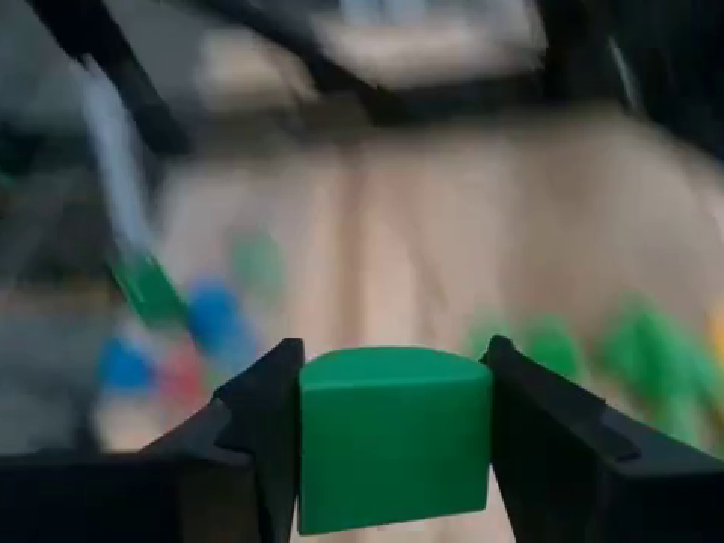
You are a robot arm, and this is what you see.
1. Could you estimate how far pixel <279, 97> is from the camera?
45.0 centimeters.
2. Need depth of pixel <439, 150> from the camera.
39.8 centimeters.
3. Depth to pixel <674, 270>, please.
30.9 centimeters.
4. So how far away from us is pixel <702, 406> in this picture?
24.9 centimeters.
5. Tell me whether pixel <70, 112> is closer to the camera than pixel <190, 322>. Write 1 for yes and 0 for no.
0
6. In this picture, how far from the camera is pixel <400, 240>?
35.8 centimeters.
